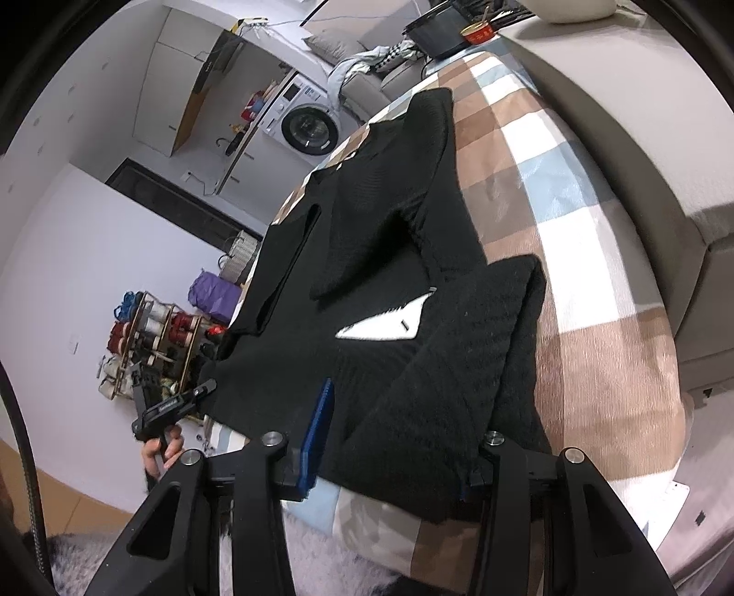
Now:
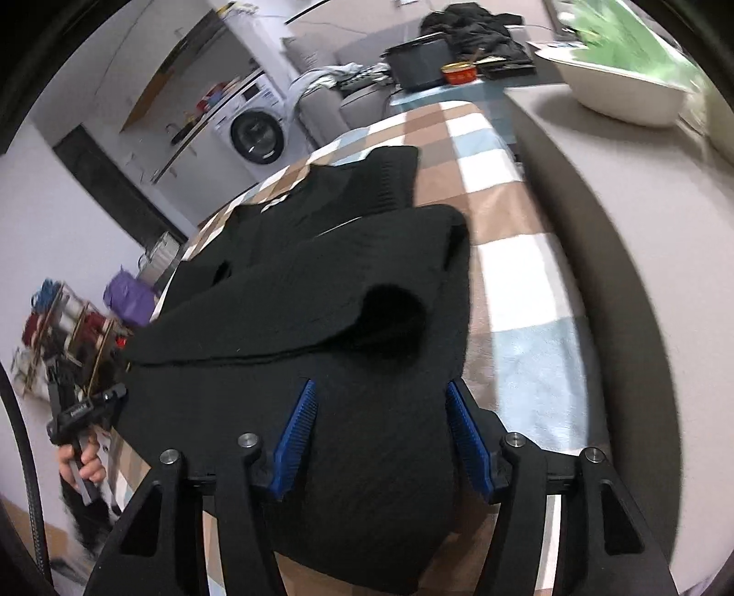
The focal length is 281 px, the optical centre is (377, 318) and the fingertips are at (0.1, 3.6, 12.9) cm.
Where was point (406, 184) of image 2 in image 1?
[446, 111]
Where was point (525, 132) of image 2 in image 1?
[519, 55]
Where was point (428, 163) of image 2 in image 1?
[460, 97]
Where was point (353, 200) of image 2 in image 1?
[411, 131]
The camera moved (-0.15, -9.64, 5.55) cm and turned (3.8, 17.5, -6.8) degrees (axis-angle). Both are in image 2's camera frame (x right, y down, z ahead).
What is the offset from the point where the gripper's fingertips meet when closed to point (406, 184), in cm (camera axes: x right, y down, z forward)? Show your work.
In image 1: (446, 111)
Lens distortion: too large to triangulate
Estimated depth ≈ 22.6 cm
Right of the camera ≈ 2.5 cm
Down from the camera ≈ -11.7 cm
From the fingertips = (right, down, depth) − fingertips = (2.5, -11.7, 22.6) − (0.1, 3.6, 12.9) = (2.4, -15.3, 9.7) cm
Between the fingers? no
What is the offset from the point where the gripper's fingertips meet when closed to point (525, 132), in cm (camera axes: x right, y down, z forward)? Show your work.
In image 1: (519, 55)
Lens distortion: too large to triangulate
Estimated depth ≈ 16.9 cm
Right of the camera ≈ 12.2 cm
Down from the camera ≈ -15.3 cm
From the fingertips = (right, down, depth) − fingertips = (12.2, -15.3, 16.9) − (0.1, 3.6, 12.9) = (12.1, -18.9, 4.0) cm
Between the fingers? no
